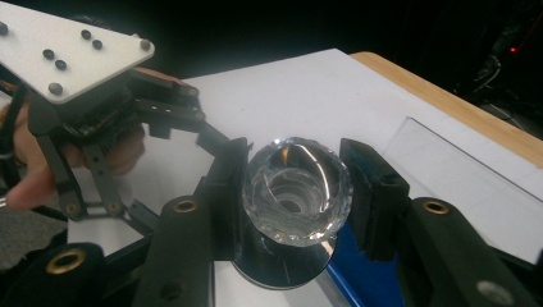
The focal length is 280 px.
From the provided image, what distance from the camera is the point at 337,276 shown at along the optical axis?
0.214 metres

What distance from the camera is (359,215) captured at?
85mm

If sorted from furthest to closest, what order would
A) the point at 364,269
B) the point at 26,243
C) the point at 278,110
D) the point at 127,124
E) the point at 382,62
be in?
the point at 26,243, the point at 382,62, the point at 278,110, the point at 364,269, the point at 127,124

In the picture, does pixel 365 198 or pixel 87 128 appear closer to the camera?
pixel 365 198

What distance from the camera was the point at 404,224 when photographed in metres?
0.072

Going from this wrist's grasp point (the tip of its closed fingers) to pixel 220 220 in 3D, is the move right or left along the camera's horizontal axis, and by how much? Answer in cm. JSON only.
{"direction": "left", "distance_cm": 2.3}

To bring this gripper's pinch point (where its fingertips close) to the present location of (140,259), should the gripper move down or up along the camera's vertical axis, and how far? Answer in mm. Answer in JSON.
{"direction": "down", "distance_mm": 19}

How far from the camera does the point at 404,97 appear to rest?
1.454 ft

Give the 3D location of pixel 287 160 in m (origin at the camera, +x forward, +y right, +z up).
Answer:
(0.087, 0.005, -0.002)

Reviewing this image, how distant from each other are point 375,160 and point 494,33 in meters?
1.876

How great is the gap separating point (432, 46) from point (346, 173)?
1.503 m

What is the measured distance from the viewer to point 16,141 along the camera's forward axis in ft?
0.646

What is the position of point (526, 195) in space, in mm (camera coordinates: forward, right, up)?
(185, 171, -28)

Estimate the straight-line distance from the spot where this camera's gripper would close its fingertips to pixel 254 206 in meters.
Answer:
0.034

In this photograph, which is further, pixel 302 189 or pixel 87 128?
pixel 87 128

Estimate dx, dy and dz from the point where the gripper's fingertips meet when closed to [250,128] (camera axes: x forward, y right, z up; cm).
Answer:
(26.4, -3.7, 4.0)

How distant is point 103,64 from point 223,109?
0.269 m

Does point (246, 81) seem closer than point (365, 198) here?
No

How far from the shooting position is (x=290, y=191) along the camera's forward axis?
8.6 centimetres

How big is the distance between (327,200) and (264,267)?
3.7 centimetres

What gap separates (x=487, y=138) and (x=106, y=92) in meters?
0.440

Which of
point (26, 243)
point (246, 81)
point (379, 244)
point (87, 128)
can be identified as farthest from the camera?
point (26, 243)

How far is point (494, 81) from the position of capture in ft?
5.127

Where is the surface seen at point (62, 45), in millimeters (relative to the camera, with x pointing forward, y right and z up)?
(136, -102, 53)

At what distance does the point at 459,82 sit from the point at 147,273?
70.92 inches

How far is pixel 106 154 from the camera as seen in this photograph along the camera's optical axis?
7.41 inches

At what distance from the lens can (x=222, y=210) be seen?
0.250 feet
